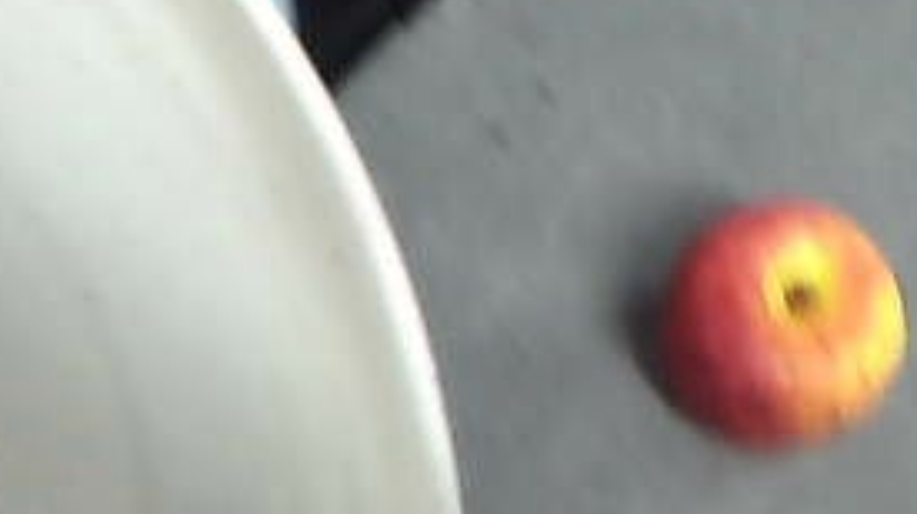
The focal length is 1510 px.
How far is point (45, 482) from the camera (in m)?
0.17
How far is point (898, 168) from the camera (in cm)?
52.2
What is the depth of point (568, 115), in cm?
53.3
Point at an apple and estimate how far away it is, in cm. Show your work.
Pixel: (781, 322)
Edges: (661, 322), (905, 322)
Span in pixels = 905 − 661 = 244 px
Real span ≈ 7.2 cm
Distance from the camera = focal length × real span ÷ span in pixels = 1510 × 7.2 ÷ 244 = 44.6 cm
